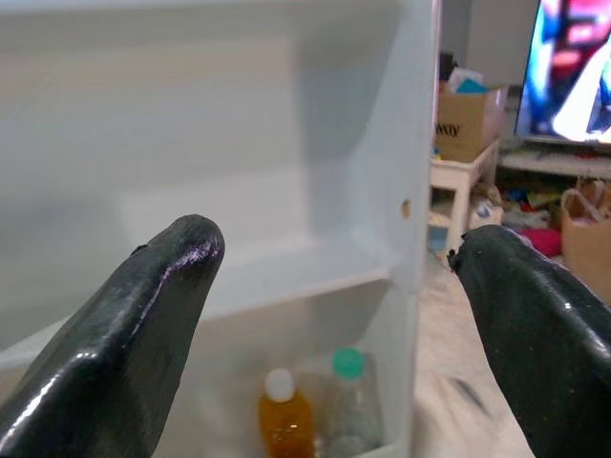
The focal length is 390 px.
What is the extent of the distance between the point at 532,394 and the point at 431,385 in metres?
1.002

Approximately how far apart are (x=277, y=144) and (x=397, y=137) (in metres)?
0.094

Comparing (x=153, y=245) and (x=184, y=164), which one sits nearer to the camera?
(x=153, y=245)

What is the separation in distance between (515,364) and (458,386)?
39.89 inches

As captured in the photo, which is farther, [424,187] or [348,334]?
[348,334]

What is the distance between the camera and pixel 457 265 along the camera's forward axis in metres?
0.103

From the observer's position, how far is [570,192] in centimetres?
121.7

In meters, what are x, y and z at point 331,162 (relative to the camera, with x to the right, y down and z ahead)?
(0.023, -0.054, 0.323)

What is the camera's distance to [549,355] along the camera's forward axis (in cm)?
6.5

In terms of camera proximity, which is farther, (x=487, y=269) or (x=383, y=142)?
(x=383, y=142)

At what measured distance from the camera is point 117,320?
6.0 centimetres

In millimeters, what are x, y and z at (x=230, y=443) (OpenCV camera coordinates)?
(-82, 239, 422)

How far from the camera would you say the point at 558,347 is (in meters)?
0.063

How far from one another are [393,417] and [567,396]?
0.365 m

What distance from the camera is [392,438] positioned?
393 millimetres

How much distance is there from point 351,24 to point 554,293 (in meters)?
0.249

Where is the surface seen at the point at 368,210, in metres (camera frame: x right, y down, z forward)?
(0.054, -0.014, 0.325)

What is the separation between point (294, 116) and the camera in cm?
30.2

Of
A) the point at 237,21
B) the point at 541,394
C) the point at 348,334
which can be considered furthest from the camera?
the point at 348,334

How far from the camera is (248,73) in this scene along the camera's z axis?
0.278 m

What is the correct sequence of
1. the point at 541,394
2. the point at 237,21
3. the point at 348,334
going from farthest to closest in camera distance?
the point at 348,334
the point at 237,21
the point at 541,394

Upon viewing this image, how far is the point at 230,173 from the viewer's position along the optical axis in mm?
305

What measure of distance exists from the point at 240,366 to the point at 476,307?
33.3 cm
